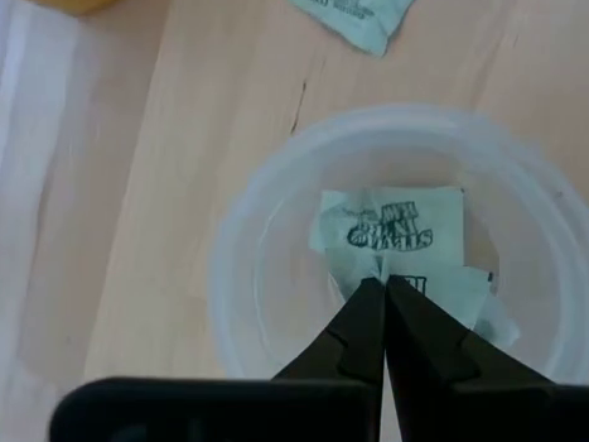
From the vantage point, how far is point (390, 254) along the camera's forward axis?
0.14m

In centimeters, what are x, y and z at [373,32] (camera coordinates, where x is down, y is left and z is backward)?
(-7.1, -3.0, -15.3)

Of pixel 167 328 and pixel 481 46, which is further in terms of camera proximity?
pixel 167 328

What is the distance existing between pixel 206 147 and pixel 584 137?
14.9 centimetres

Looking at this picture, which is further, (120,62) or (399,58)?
(120,62)

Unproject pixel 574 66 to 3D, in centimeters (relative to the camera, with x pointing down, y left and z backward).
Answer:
(-5.4, -9.7, -13.3)

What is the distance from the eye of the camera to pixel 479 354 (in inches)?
2.45

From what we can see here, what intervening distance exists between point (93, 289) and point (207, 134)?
9.8cm

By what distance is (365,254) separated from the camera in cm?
14.0

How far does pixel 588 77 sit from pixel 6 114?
0.27 meters

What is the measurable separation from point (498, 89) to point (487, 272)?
66 millimetres

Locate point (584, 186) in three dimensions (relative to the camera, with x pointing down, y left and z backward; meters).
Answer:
(-0.012, -0.101, -0.133)

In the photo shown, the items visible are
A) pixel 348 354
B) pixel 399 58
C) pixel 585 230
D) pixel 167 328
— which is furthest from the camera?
pixel 167 328

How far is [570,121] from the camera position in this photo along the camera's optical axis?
134 millimetres

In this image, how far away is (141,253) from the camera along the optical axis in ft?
0.66

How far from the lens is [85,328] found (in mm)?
214

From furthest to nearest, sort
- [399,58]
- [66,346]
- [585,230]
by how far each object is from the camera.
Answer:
[66,346]
[399,58]
[585,230]

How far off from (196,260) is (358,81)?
10.5 cm

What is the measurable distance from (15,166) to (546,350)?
26.1cm

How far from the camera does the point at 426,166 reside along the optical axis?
0.15 m

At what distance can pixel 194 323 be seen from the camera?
0.19 metres

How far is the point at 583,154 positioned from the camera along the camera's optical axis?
0.13 m

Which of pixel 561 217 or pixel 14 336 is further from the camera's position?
pixel 14 336
